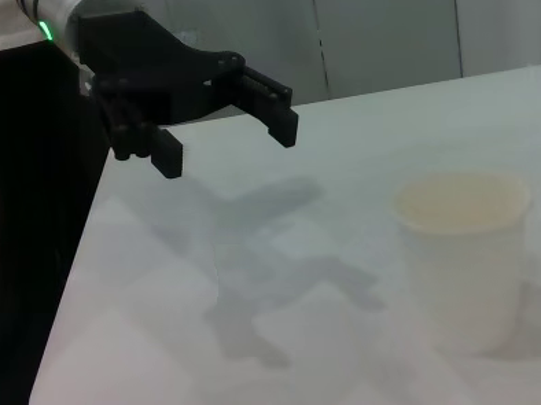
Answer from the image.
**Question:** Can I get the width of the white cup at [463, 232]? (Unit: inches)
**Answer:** 2.4 in

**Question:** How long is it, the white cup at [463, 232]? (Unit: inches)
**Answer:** 3.8 in

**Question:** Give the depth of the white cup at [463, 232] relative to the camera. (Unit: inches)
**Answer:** 16.2 in

